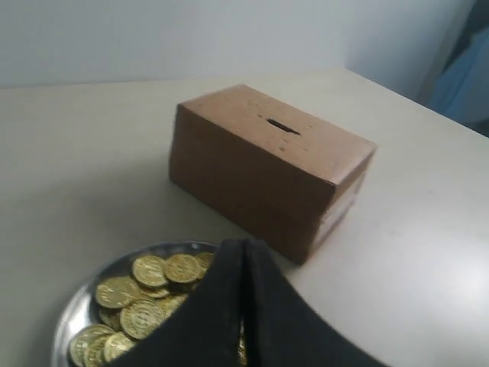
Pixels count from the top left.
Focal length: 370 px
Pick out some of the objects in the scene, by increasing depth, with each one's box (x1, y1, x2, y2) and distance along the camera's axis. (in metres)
1. gold coin: [69, 324, 114, 367], 0.271 m
2. gold coin: [103, 332, 135, 362], 0.277 m
3. round metal tray: [50, 241, 219, 367], 0.294 m
4. gold coin: [99, 308, 121, 331], 0.297 m
5. gold coin: [121, 299, 164, 339], 0.299 m
6. gold coin: [95, 277, 140, 309], 0.312 m
7. gold coin: [141, 287, 170, 299], 0.330 m
8. gold coin: [132, 255, 167, 287], 0.339 m
9. gold coin: [164, 254, 202, 284], 0.347 m
10. brown cardboard box: [170, 85, 376, 263], 0.370 m

